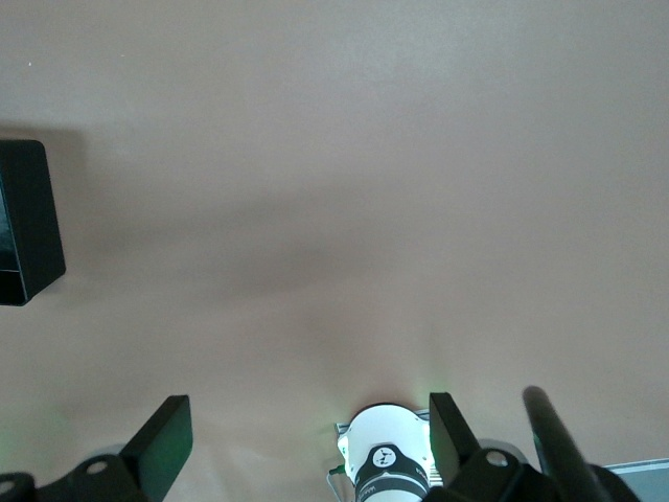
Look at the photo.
nearest pick (point (x=555, y=417), point (x=55, y=56)): Point (x=555, y=417)
Euclidean the box located at (x=26, y=220)–point (x=419, y=52): 608 mm
the box located at (x=26, y=220) depth (from camera): 582 mm
measured depth of point (x=303, y=182): 616 mm
dist point (x=272, y=127) to point (x=303, y=182): 92 mm
camera depth of point (x=272, y=127): 591 mm
depth of point (x=67, y=90): 587 mm
